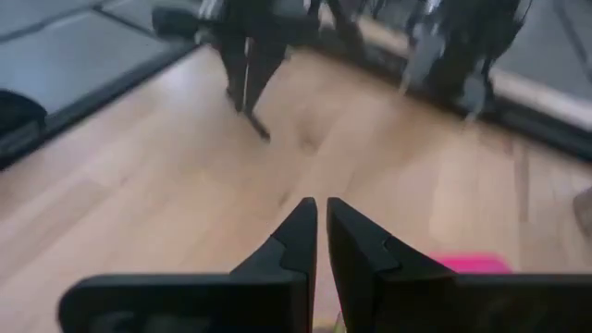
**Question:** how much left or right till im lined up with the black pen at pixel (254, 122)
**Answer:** Left 6 cm

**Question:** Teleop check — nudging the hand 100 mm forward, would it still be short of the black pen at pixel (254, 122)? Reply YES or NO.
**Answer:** YES

